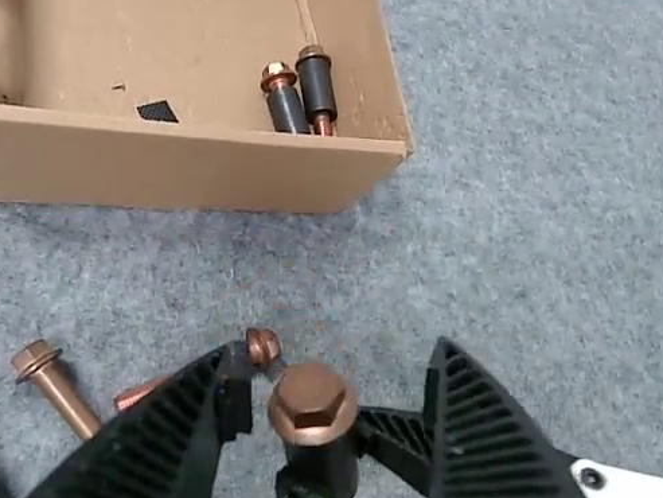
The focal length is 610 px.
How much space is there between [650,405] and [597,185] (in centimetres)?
14.6

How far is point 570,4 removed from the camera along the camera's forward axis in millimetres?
501

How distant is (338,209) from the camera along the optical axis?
0.309 m

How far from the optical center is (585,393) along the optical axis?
352mm

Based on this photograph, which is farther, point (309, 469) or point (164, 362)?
point (164, 362)

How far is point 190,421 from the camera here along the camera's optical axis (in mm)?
103

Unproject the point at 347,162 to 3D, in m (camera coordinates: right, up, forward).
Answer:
(0.007, 0.037, 0.261)

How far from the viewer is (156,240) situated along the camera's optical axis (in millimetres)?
282

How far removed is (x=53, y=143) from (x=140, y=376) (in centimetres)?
10.3

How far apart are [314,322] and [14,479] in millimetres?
145

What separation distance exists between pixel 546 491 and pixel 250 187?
20.1 centimetres

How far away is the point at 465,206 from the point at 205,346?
18.6 cm

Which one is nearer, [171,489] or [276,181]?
[171,489]

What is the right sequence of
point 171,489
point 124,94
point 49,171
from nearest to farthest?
point 171,489 → point 49,171 → point 124,94

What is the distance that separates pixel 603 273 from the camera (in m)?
0.398

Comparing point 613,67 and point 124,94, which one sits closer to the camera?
point 124,94

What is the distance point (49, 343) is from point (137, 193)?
74 mm

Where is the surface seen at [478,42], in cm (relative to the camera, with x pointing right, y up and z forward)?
(10.2, 14.4, 44.1)

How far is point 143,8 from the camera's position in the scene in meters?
0.322

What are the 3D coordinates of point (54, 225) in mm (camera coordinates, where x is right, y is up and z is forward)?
(-124, 11, 264)

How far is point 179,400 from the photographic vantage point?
4.26 inches

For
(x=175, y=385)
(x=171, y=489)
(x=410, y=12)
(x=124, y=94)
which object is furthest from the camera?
(x=410, y=12)

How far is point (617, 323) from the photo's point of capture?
384 millimetres
